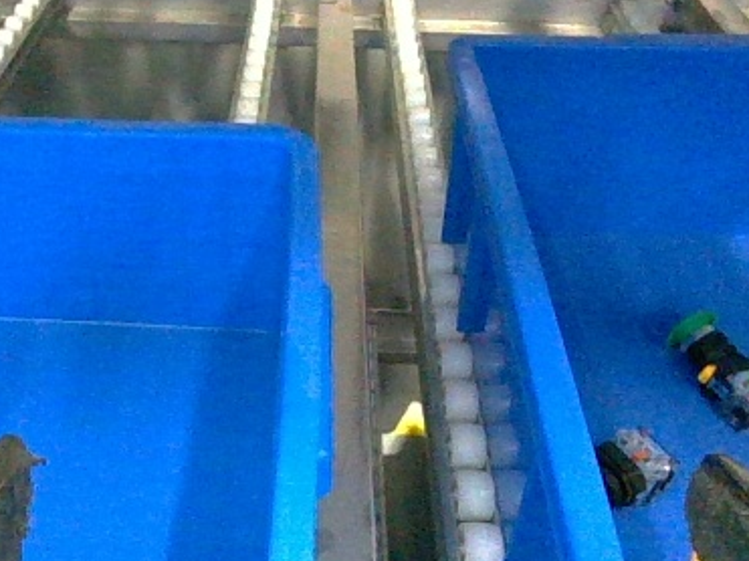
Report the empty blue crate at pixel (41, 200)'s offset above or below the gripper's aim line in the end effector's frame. down 131 millimetres
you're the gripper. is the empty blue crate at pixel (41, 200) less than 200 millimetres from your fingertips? no
